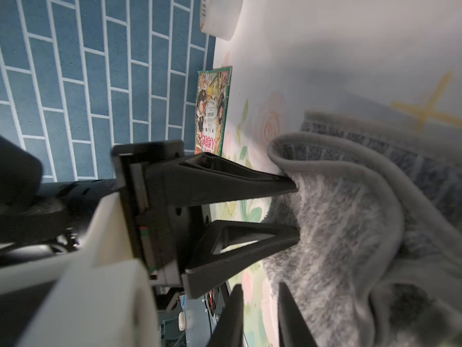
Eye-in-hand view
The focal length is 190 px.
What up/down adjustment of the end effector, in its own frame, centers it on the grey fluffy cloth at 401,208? 41 mm up
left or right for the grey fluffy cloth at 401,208 right
